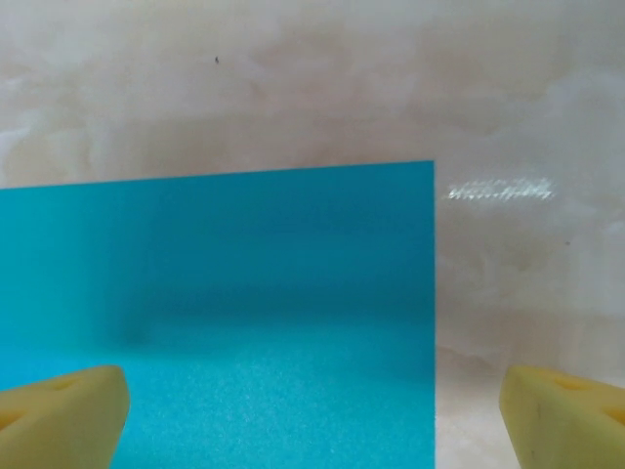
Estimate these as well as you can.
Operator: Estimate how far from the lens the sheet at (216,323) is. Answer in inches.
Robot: 4.1 inches.
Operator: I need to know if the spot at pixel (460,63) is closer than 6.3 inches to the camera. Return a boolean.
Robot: True
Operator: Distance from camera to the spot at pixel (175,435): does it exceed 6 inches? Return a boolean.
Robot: False
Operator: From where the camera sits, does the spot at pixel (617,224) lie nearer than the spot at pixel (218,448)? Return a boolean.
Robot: True
